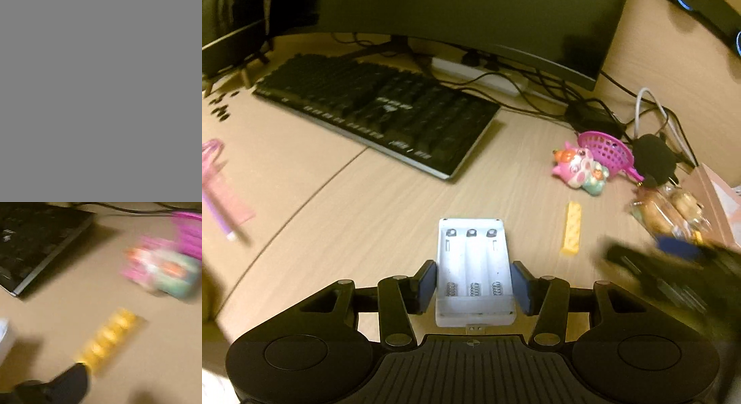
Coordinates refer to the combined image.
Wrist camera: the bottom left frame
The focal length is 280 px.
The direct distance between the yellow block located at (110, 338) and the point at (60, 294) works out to 10.0 cm.
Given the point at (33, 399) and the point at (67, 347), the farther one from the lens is the point at (67, 347).
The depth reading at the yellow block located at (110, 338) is 23.2 cm.
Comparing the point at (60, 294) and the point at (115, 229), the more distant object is the point at (115, 229).
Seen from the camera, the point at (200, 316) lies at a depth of 23.6 cm.
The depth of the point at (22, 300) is 32.1 cm.
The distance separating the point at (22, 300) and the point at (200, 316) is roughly 19.5 cm.
